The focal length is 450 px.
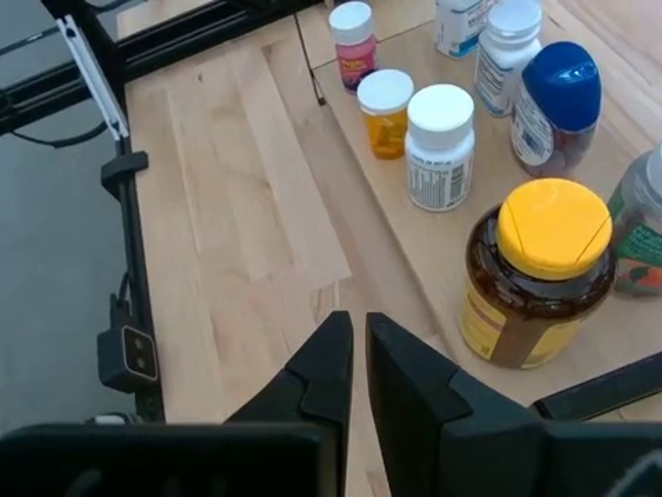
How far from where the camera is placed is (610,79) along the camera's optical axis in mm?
460

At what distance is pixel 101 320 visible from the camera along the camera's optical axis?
1460 mm

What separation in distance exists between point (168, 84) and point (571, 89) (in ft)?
1.64

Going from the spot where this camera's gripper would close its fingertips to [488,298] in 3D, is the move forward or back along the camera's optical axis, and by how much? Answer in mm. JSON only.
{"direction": "forward", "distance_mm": 124}

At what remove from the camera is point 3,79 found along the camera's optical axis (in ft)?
7.78

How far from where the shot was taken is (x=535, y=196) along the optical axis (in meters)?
0.21

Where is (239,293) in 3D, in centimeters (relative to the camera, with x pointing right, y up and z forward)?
(-8.7, -4.3, 42.3)

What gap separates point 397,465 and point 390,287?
31.4 cm

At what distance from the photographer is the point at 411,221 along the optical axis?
1.231 ft

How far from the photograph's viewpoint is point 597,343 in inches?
11.90

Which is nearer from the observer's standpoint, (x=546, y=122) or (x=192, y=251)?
(x=546, y=122)

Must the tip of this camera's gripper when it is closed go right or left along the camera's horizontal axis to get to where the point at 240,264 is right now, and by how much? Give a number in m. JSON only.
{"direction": "left", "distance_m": 0.096}

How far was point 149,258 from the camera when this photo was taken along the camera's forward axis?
1.523 ft

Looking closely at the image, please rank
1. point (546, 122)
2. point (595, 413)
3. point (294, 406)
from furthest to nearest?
point (546, 122)
point (595, 413)
point (294, 406)

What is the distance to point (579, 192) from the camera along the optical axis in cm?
20.7

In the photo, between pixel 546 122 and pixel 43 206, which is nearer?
pixel 546 122

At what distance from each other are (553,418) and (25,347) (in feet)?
5.51

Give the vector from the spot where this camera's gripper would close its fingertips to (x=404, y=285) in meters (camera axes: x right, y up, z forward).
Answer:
(0.056, -0.012, 0.285)

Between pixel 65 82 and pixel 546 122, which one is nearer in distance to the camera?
pixel 546 122

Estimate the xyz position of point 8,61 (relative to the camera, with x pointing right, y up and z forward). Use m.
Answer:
(-1.795, 1.042, 2.452)

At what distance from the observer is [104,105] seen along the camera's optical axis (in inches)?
21.99

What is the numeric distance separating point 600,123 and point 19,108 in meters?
0.73

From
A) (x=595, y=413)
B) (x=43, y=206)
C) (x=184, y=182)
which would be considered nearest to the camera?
(x=595, y=413)

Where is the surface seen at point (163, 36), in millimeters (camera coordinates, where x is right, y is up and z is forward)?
(-239, 302, 636)

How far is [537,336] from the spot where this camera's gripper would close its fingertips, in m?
0.17

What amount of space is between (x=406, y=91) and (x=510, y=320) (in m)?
0.20

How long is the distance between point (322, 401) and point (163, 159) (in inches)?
20.71
